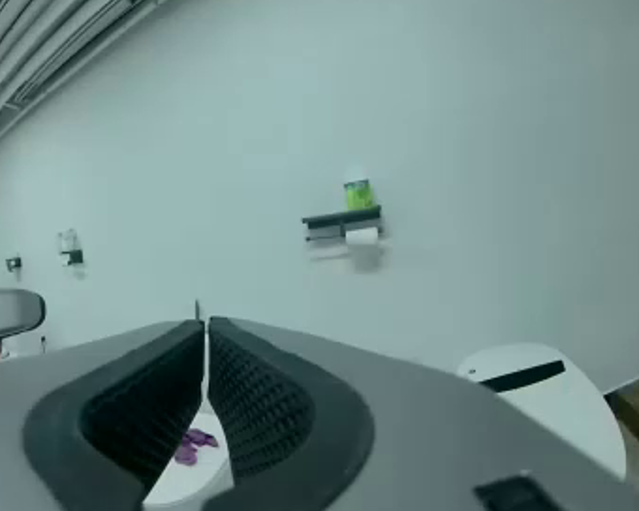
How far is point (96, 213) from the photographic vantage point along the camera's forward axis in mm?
1449

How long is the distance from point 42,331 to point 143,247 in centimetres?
172.2

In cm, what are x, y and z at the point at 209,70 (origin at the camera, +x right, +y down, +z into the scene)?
(-50.5, -93.0, 115.3)

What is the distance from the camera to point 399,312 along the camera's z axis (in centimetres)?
120.5

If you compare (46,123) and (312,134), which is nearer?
(312,134)

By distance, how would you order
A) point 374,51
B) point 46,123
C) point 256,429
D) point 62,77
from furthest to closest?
point 46,123
point 62,77
point 374,51
point 256,429

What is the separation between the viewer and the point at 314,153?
1149mm

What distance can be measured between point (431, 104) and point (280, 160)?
65.0 cm

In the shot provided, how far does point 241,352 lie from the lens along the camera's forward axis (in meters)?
0.093

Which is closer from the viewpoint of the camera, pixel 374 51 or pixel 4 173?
pixel 374 51

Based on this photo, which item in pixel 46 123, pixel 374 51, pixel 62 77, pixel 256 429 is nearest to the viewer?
pixel 256 429

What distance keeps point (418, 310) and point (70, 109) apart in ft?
8.381

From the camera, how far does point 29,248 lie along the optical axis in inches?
67.52

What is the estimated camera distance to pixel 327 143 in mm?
1134

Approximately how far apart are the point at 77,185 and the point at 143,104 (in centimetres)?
83.6

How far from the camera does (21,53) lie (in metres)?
0.850

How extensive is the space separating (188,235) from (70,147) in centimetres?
132.0

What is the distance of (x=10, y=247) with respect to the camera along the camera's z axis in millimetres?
1807

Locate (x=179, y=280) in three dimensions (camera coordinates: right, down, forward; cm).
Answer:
(-71.2, 16.1, 138.8)

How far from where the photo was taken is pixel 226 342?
0.323ft

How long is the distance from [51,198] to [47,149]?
0.447 m

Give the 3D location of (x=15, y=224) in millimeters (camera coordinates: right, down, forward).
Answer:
(-2880, -111, 1735)

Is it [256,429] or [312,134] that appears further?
[312,134]
